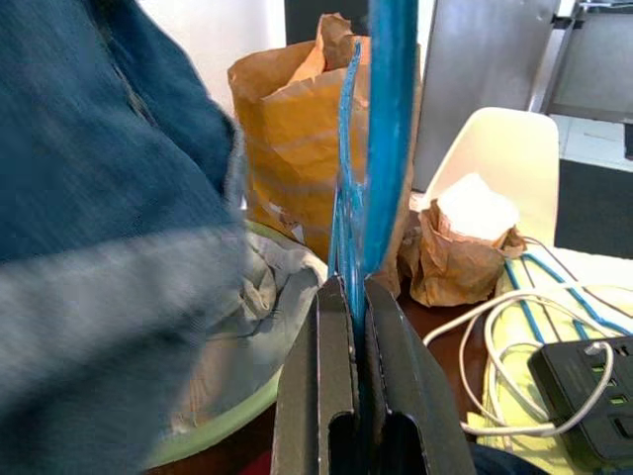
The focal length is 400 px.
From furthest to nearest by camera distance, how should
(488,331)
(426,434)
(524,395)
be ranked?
(488,331), (524,395), (426,434)

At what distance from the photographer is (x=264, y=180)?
0.42m

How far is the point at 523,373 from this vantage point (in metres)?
0.38

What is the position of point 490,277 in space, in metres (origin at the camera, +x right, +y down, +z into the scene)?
(0.208, 0.056, 0.480)

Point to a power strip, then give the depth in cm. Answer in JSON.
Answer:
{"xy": [584, 380], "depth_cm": 32.0}

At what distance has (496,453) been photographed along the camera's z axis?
0.896 ft

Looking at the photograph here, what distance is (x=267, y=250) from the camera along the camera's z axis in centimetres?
45.9

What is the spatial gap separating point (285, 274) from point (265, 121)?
0.16 m

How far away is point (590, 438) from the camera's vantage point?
0.956 feet

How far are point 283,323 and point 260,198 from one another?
0.478 feet

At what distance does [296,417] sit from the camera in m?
0.06

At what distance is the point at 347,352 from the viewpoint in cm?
7.3

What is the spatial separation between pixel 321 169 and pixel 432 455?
0.35 meters

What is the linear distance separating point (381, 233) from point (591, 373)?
13.66 inches

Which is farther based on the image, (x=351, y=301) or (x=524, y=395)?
(x=524, y=395)

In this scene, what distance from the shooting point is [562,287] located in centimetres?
46.6

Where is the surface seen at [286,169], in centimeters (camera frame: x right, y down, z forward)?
(-3.2, -6.1, 39.1)

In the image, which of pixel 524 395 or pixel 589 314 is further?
pixel 589 314
